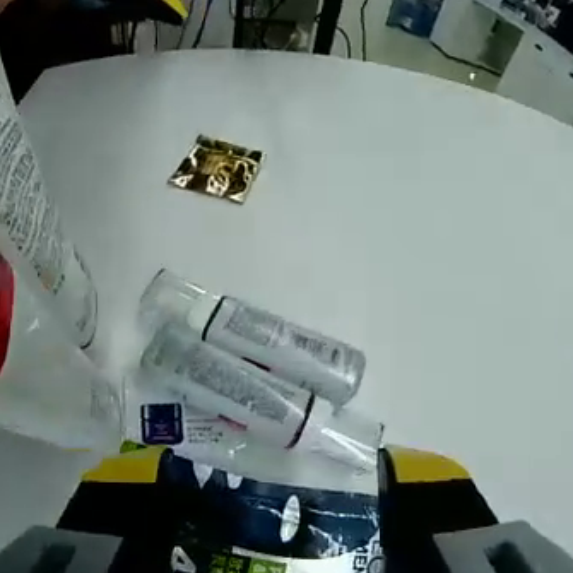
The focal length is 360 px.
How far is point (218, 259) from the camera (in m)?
0.234
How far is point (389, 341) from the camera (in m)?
0.221
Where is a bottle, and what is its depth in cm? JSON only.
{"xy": [305, 358], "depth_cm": 17.6}
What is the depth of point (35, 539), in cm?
5.2
